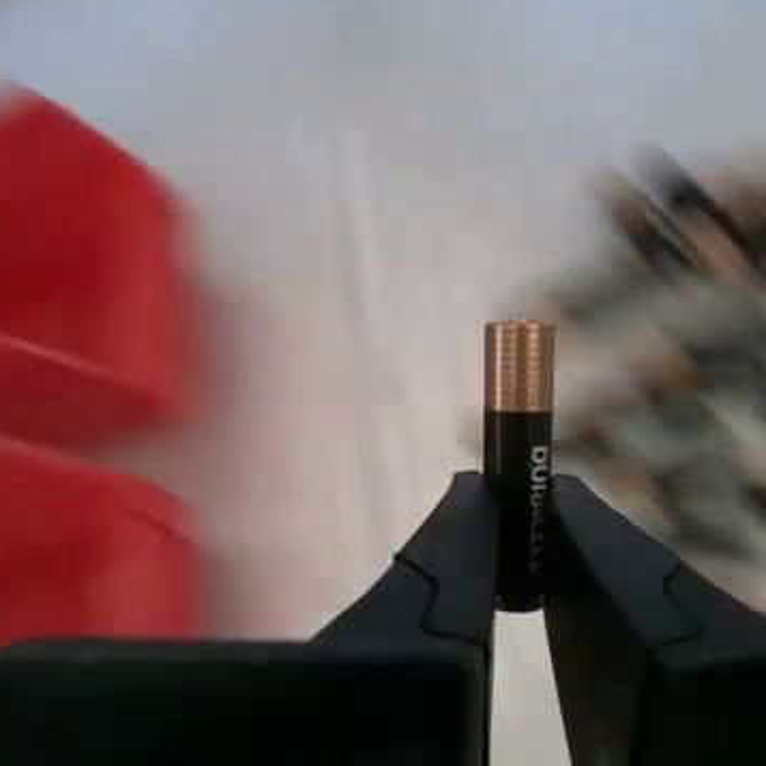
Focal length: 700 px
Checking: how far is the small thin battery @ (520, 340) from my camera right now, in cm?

9.9

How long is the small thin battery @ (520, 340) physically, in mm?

40

